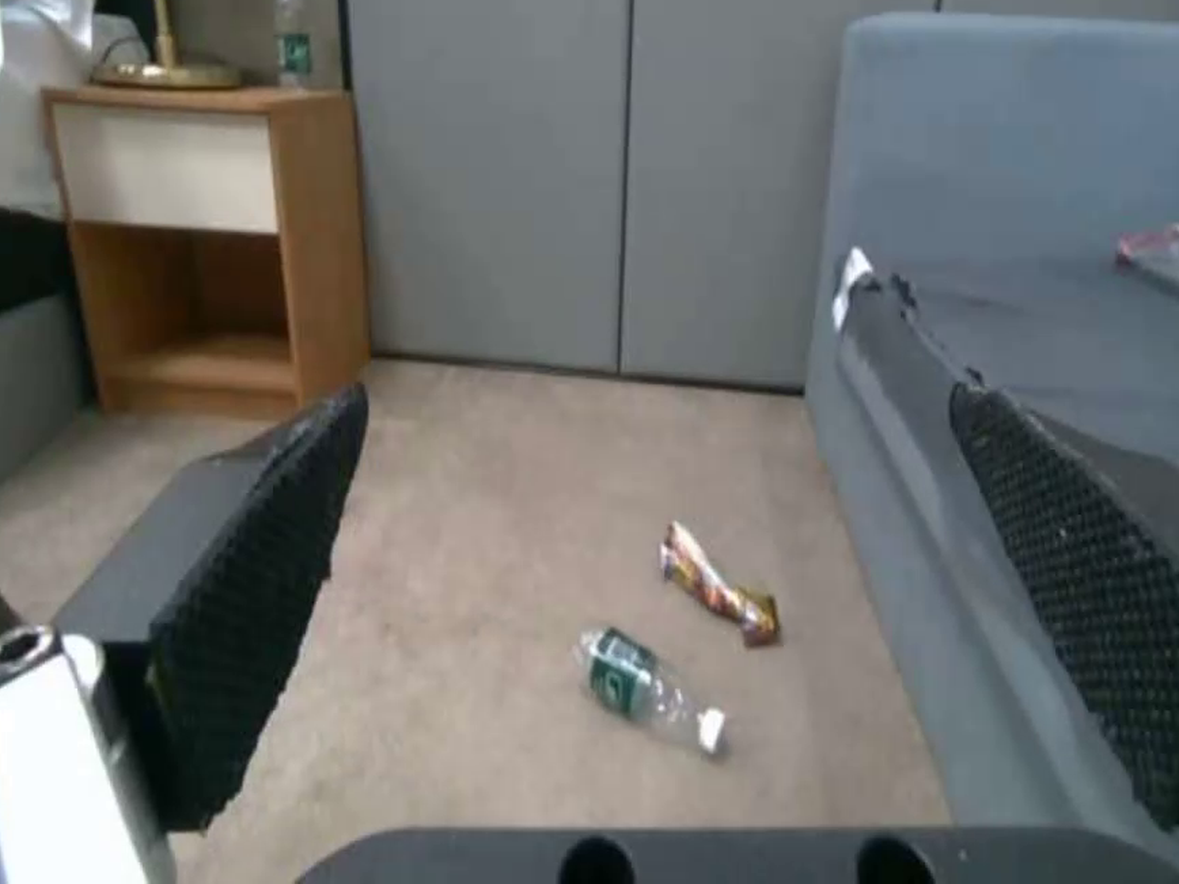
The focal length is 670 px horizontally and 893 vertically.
The green label located at (624, 664): how wide?
Options: 9.4 centimetres | 6.1 centimetres
6.1 centimetres
Estimate the camera's range to the green label located at (624, 664).
Options: 70.0 centimetres | 46.5 centimetres
70.0 centimetres
